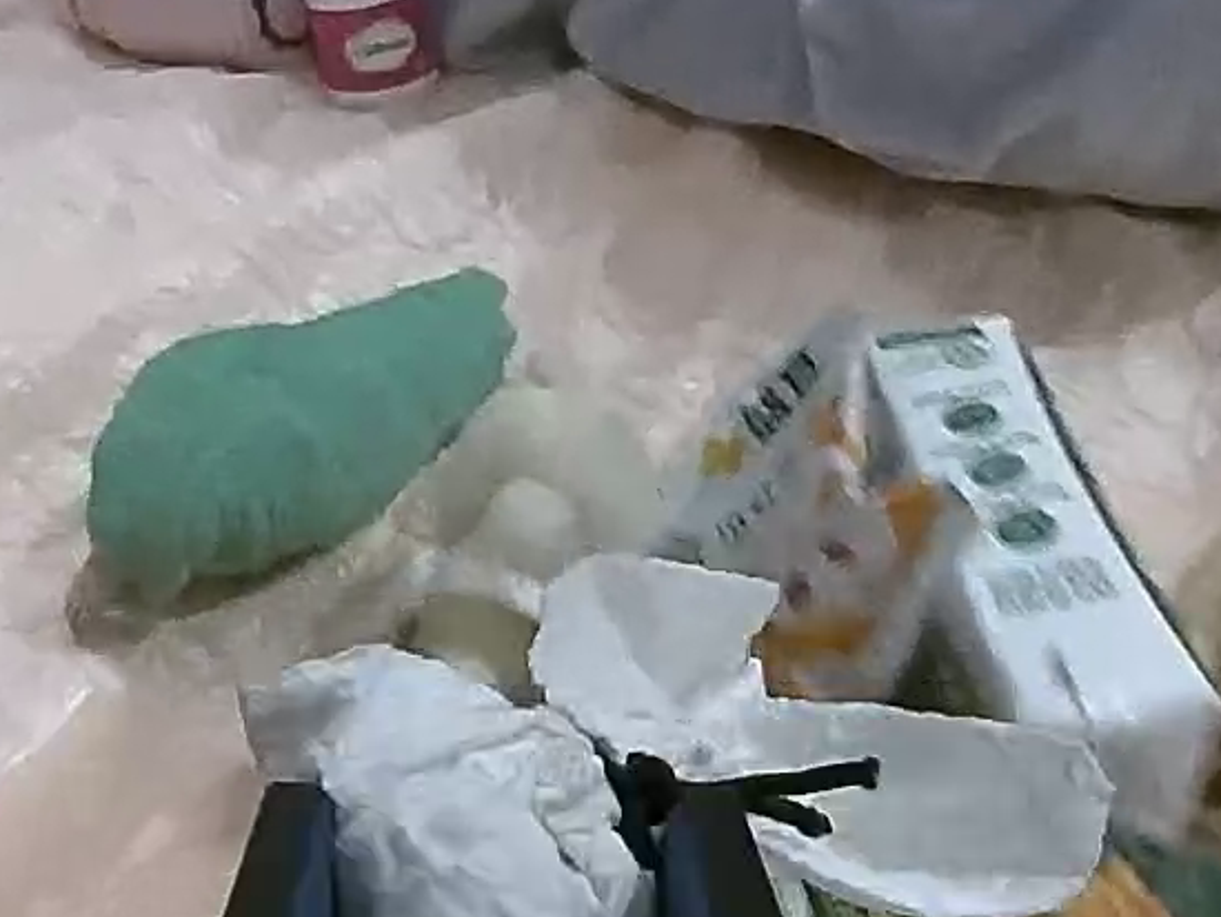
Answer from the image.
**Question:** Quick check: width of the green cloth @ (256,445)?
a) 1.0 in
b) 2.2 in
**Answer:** b) 2.2 in

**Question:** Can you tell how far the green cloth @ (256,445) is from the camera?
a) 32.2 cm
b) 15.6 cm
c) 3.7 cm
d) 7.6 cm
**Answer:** a) 32.2 cm

